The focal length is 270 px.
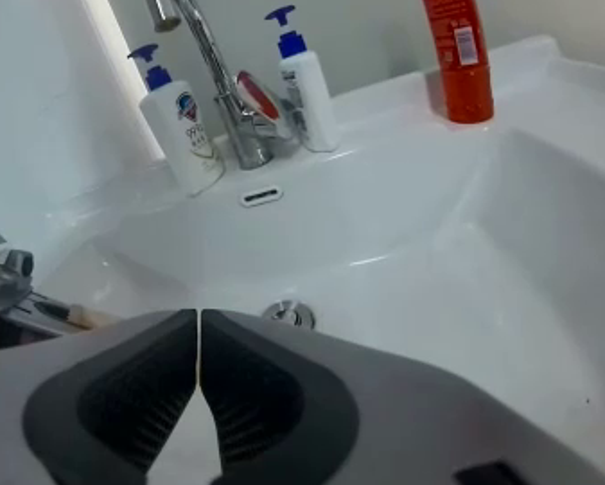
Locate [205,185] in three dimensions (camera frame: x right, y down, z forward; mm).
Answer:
(-120, -69, 325)

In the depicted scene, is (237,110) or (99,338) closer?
(99,338)

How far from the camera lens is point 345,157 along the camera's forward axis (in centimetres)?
30.5

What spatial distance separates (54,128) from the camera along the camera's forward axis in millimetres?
352

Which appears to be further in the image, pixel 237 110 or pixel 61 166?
pixel 61 166

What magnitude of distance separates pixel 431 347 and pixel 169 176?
409 mm

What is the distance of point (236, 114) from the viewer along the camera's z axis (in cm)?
29.8

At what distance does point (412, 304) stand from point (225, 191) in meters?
0.244

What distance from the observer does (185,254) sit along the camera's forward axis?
1.205 feet

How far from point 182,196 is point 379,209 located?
248 millimetres

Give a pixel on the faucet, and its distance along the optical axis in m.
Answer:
[214, 67], 0.263 m

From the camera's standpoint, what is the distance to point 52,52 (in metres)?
0.261

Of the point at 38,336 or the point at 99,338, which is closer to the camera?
the point at 99,338

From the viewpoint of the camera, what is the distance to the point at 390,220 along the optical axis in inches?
13.27

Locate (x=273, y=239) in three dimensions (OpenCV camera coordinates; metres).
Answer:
(-0.035, -0.003, 0.352)

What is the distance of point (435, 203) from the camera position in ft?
1.075

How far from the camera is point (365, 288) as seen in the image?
13.19 inches

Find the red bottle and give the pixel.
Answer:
(453, 29)

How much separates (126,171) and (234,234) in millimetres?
272
